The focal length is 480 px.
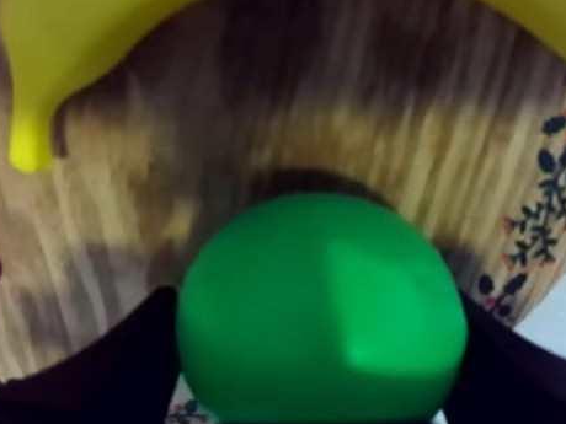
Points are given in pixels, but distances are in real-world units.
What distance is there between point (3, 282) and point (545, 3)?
7.34 inches

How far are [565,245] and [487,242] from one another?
0.028 m

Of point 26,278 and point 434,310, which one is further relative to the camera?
point 26,278

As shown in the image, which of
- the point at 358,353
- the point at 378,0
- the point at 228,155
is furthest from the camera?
the point at 228,155

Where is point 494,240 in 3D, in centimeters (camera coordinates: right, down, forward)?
(6.6, 0.9, 13.8)

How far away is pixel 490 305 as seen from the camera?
0.147 m

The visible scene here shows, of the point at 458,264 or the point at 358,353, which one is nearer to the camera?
the point at 358,353

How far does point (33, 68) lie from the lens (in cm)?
9.3

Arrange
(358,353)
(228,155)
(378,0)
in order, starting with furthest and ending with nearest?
(228,155) → (378,0) → (358,353)

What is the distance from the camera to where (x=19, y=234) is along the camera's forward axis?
5.63 inches

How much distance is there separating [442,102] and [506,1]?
0.039 metres

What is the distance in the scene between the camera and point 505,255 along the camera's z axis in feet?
0.458

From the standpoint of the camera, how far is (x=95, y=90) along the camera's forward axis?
0.122m

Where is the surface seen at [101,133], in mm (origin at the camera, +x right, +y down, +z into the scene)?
(-52, -23, 128)

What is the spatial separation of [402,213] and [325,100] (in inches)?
1.63

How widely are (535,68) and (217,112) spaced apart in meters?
0.089

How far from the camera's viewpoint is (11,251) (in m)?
0.146

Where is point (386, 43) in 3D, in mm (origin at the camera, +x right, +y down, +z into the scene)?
(27, -44, 117)

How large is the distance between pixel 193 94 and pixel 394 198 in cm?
6.4

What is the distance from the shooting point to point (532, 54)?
112mm

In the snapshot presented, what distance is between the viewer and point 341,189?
5.33 inches

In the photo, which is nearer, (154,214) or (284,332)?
(284,332)

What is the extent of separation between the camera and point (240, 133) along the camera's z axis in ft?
0.422
